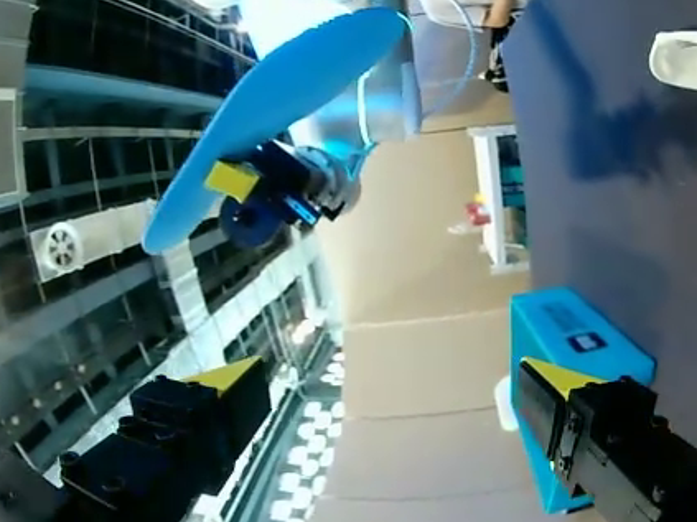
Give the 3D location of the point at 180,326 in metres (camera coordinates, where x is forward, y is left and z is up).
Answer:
(4.494, 2.399, -0.959)

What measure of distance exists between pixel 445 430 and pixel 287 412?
427.3cm

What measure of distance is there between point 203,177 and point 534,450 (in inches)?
29.37

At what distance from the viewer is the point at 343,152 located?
449 millimetres

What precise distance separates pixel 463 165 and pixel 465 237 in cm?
53.4

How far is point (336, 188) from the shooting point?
16.69 inches

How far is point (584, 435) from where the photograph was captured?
0.06 meters

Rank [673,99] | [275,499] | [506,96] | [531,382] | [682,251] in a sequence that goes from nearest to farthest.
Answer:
[531,382] < [673,99] < [682,251] < [506,96] < [275,499]

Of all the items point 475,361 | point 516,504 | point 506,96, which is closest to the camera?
point 516,504

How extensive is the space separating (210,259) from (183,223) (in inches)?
218.89

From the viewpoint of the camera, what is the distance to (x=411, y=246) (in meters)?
2.52

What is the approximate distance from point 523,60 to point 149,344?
5159 mm

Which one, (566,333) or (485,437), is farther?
(485,437)

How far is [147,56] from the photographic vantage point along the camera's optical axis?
404.7 centimetres

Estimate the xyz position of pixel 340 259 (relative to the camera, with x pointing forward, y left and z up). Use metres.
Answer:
(2.679, 0.064, 0.012)

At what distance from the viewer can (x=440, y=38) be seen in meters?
1.68

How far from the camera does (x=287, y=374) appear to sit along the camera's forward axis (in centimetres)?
621.7

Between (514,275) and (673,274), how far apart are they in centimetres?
234.9

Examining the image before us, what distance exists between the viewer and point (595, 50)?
1.135ft

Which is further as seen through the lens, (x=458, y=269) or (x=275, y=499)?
(x=275, y=499)

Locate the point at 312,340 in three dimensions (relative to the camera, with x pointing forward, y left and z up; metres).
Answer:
(6.666, 0.724, -1.539)

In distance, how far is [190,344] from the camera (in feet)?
14.47

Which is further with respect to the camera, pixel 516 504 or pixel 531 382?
pixel 516 504
